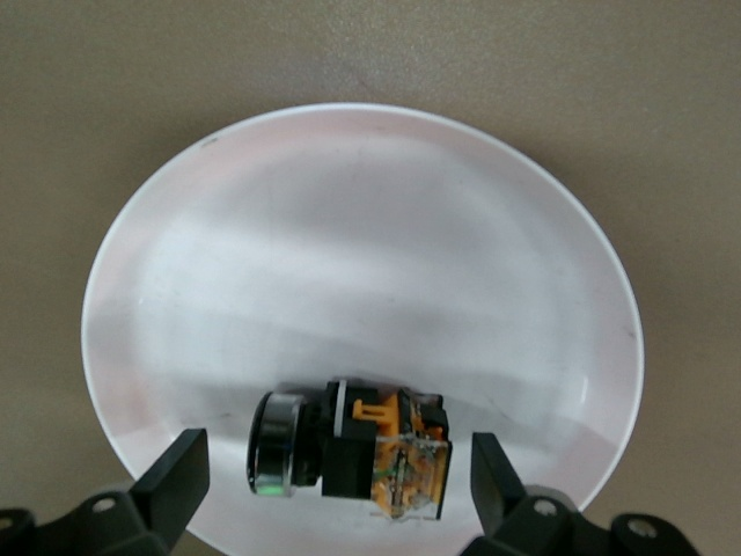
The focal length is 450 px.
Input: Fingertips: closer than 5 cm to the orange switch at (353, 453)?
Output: yes
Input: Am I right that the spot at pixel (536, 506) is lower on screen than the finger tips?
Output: yes
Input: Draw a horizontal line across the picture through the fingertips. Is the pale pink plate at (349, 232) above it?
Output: yes
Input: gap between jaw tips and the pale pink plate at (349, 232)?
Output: approx 0.077 m
